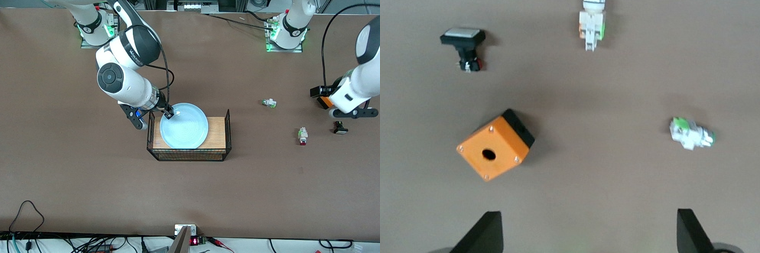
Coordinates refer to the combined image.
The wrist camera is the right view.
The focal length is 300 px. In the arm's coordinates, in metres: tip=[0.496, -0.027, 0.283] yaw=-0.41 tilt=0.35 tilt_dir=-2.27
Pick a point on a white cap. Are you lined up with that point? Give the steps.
White cap: pixel (463, 40)
Going straight down, the gripper lands at: (623, 63)
Gap right in the picture ≈ -0.219 m
Gap up in the picture ≈ 0.040 m
Picture right, in the arm's axes = (cos(yaw), sin(yaw)) = (cos(-0.41), sin(-0.41)) = (0.917, -0.399)
Picture up, in the arm's axes = (-sin(yaw), cos(yaw)) = (0.399, 0.917)
Move = gap right · picture right + gap up · picture up = -0.219 · (0.917, -0.399) + 0.040 · (0.399, 0.917) = (-0.185, 0.124) m
Goal = tip + move = (0.496, -0.027) + (-0.185, 0.124) = (0.311, 0.097) m
Length of the move = √((-0.185)² + 0.124²) = 0.223 m
Lined up (within 0.02 m)? 0.223 ≥ 0.02, so no
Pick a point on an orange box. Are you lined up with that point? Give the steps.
Orange box: pixel (495, 145)
Going straight down, the gripper lands at: (623, 63)
Gap right in the picture ≈ -0.185 m
Gap up in the picture ≈ -0.107 m
Picture right, in the arm's axes = (cos(yaw), sin(yaw)) = (cos(-0.41), sin(-0.41)) = (0.917, -0.399)
Picture up, in the arm's axes = (-sin(yaw), cos(yaw)) = (0.399, 0.917)
Move = gap right · picture right + gap up · picture up = -0.185 · (0.917, -0.399) + (-0.107) · (0.399, 0.917) = (-0.212, -0.024) m
Goal = tip + move = (0.496, -0.027) + (-0.212, -0.024) = (0.284, -0.051) m
Length of the move = √((-0.212)² + (-0.024)²) = 0.213 m
Lined up (within 0.02 m)? 0.213 ≥ 0.02, so no
